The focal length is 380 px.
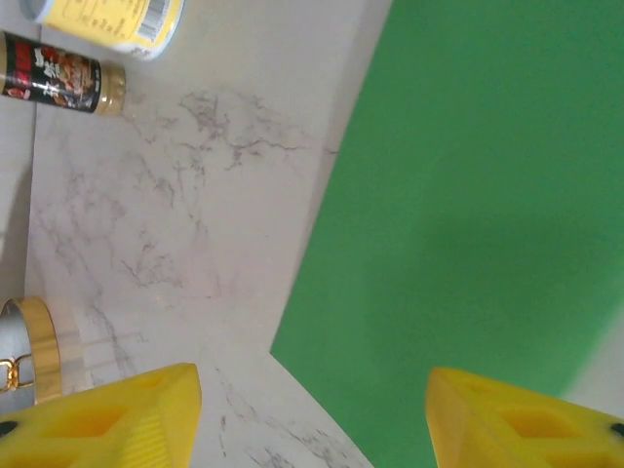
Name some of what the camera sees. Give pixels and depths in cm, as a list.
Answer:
- small dark bottle (63, 73): 23.7 cm

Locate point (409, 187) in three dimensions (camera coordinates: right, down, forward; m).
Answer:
(0.033, -0.017, 0.131)

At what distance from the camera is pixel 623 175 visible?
3.71 inches

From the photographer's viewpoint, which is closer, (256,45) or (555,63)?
(555,63)

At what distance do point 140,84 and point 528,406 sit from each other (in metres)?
0.27

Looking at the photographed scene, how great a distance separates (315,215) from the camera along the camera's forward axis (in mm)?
158

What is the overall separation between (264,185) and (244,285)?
0.162 ft

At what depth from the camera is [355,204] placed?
0.477 ft

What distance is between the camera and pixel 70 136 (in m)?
0.34

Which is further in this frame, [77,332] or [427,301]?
[77,332]

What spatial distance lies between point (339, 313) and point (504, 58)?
0.10m

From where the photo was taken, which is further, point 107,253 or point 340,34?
point 107,253

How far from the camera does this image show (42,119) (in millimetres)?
387

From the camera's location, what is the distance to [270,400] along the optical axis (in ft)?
0.58

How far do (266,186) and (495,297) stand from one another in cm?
10.6

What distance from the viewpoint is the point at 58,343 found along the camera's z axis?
363mm

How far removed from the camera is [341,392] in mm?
150

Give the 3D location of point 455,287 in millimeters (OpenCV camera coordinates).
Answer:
(46, 16, 121)
